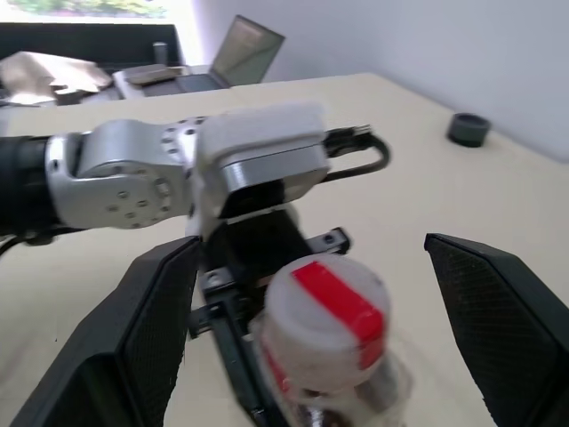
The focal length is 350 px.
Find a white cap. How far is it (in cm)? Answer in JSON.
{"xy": [326, 302], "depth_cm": 10.8}
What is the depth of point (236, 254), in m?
0.157
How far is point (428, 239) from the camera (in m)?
0.103
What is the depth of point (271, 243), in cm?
16.5
